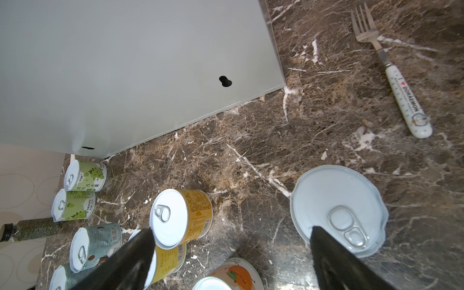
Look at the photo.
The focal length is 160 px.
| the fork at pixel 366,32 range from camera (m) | 0.218 |
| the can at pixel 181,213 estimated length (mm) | 94 |
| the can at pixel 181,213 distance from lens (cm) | 22.5 |
